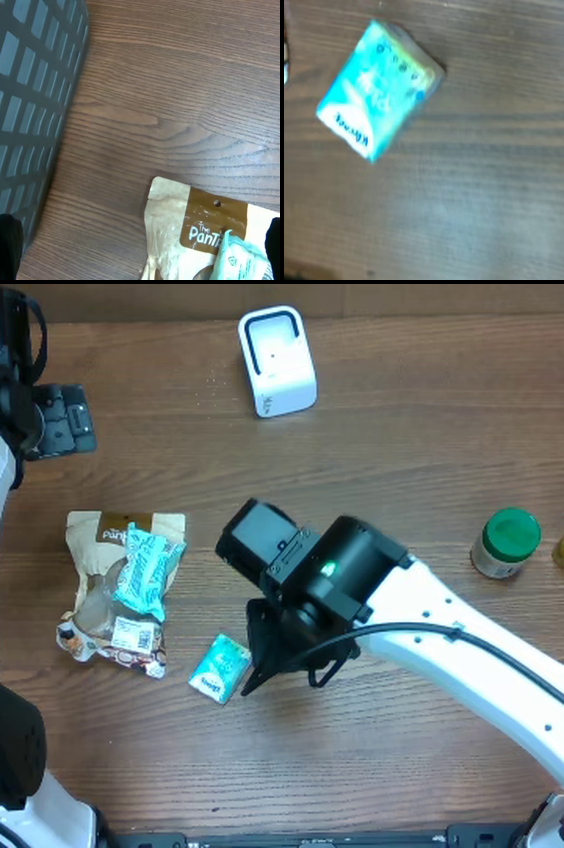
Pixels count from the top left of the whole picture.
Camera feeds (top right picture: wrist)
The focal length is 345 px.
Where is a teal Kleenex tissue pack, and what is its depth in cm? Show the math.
Location: (381, 90)
Endpoints: (337, 134), (415, 41)
Size in the image = sqrt((415 - 337)^2 + (134 - 41)^2) = 121 px
Real size ≈ 7.7 cm
Distance from the camera = focal length * real size / size in the image = 345 * 7.7 / 121 = 22.0 cm
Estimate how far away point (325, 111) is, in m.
0.223
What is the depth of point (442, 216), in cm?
26.8
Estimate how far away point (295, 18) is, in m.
0.230
